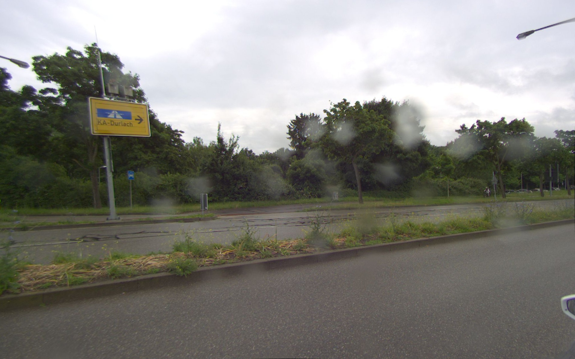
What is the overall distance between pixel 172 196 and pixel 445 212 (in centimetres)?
2324

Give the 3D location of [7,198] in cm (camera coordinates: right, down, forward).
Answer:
(-2344, 135, 2444)

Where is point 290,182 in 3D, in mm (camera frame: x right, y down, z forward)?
(82, 62, 32596)

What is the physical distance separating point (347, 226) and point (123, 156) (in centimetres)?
3932

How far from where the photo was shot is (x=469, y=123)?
133 feet

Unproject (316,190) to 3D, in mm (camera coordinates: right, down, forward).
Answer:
(2855, 948, 31955)

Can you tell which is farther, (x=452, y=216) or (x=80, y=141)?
(x=80, y=141)

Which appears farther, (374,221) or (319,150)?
(319,150)

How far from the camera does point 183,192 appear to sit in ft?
86.8

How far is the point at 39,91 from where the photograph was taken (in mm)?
21584

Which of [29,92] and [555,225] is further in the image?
[29,92]

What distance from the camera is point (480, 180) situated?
47281mm

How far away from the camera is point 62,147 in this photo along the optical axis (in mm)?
21926

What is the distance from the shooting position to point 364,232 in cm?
708

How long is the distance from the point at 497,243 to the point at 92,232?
37.3 ft

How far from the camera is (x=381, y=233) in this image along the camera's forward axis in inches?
279

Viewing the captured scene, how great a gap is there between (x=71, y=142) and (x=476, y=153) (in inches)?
1650

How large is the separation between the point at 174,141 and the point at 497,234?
38.2 metres

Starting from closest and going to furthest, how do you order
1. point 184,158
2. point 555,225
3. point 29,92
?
point 555,225, point 29,92, point 184,158

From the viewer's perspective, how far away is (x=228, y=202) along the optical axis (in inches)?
992

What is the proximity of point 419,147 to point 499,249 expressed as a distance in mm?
34302

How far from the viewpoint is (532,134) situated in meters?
36.8

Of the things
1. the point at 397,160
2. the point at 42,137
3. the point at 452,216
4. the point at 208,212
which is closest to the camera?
the point at 452,216
